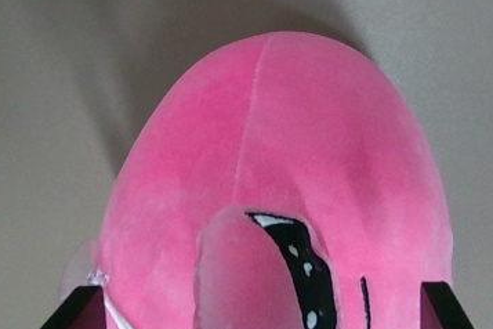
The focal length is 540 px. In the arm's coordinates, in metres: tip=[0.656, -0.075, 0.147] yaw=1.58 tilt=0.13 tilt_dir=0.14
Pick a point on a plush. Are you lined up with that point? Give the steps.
Plush: at (263, 253)
Spot straight below the gripper: (263, 292)
Offset right in the image ≈ 0.001 m
Offset up in the image ≈ 0.019 m
Image right, in the arm's axes = (cos(yaw), sin(yaw)) = (cos(1.58), sin(1.58)) = (-0.009, 1.000)
Image up, in the arm's axes = (-sin(yaw), cos(yaw)) = (-1.000, -0.009)
Move = offset right × image right + offset up × image up = 0.001 × (-0.009, 1.000) + 0.019 × (-1.000, -0.009) = (-0.019, 0.001) m
Target = tip + move = (0.656, -0.075) + (-0.019, 0.001) = (0.637, -0.074) m
Length of the move = √((-0.019)² + 0.001²) = 0.019 m
Lined up (within 0.02 m)? 0.019 < 0.02, so yes
